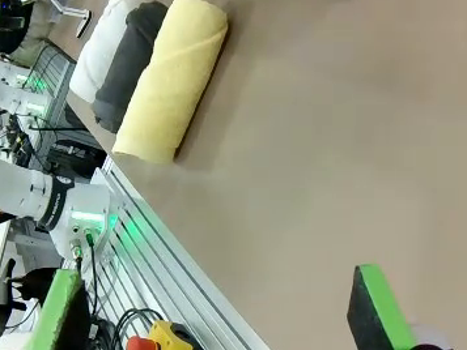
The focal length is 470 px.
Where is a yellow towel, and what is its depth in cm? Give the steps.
Location: (172, 76)
Edge pixels: (141, 159), (206, 2)
Size in pixels = √((206 − 141)² + (159 − 2)²) = 170 px
Physical size ≈ 20.9 cm
Depth = focal length × physical size / size in pixels = 470 × 20.9 / 170 = 57.8 cm
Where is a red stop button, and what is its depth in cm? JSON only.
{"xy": [160, 349], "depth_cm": 66.5}
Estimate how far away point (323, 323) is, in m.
0.353
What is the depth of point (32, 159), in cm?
201.4
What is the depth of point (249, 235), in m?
0.453
